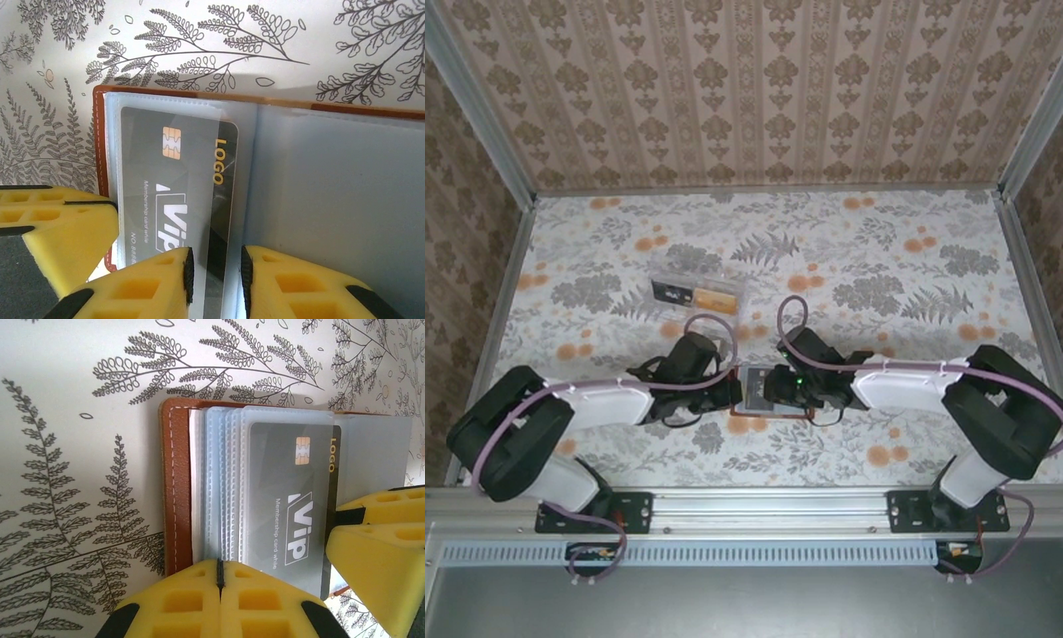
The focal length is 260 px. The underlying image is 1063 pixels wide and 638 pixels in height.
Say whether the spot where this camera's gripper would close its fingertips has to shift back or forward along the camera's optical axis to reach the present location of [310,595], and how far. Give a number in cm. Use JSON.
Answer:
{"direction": "back", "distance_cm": 2.8}

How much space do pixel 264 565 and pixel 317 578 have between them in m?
0.038

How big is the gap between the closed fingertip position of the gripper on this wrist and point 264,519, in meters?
0.026

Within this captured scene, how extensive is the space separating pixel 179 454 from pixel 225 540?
0.112ft

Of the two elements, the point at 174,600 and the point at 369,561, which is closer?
the point at 174,600

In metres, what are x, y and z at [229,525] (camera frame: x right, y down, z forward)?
(0.005, 0.016, 0.091)

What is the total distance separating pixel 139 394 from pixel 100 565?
0.176 ft

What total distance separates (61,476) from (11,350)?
0.032 metres

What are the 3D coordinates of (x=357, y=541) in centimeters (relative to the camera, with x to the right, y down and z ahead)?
(5.4, 2.4, 9.8)

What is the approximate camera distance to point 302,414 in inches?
3.93

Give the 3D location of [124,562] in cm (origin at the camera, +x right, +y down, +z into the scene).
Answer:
(-2.9, 2.7, 8.2)

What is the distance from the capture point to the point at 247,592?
2.75 inches

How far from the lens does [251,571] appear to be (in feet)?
0.262

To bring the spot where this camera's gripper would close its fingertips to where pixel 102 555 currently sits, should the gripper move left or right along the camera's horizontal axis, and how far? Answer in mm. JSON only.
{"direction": "left", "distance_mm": 36}

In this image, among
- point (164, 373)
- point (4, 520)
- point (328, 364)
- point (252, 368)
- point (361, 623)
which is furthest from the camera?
point (361, 623)

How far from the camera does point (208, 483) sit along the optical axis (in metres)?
0.087

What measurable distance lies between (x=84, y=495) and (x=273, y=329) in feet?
0.327

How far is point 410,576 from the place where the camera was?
80 mm

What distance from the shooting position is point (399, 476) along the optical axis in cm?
15.7

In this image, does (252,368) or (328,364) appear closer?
(252,368)

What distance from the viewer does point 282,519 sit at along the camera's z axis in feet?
0.334

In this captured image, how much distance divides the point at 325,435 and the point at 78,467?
0.095 metres

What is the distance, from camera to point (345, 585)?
140mm

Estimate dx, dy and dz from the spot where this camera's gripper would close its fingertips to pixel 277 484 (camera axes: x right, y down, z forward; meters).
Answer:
(0.022, -0.032, 0.004)

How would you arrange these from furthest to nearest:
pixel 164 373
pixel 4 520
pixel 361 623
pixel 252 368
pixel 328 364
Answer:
pixel 361 623, pixel 328 364, pixel 252 368, pixel 164 373, pixel 4 520

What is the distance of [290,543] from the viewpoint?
10.6 cm
